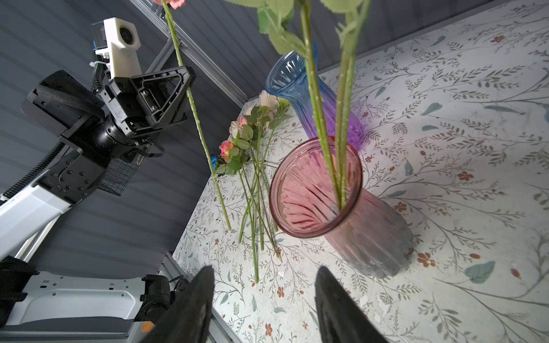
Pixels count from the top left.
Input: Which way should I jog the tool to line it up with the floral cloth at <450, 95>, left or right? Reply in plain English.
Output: In this image, the floral cloth sits on the gripper's right.
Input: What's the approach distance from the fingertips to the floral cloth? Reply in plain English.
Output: Along the tool axis, the floral cloth sits beyond the tool tip by 289 mm.
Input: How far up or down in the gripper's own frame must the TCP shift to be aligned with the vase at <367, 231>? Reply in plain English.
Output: For the arm to point straight at the vase at <367, 231>, its up/down shift in the tool frame is 67 mm down.
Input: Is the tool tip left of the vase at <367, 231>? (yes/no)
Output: Yes
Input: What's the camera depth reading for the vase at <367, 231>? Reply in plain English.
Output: Along the camera's viewing axis, the vase at <367, 231> is 212 mm out.
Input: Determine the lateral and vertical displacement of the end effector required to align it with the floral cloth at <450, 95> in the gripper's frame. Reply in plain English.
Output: In gripper coordinates, pointing the fingers straight at the floral cloth at <450, 95> calls for a shift of 332 mm to the right and 40 mm up.
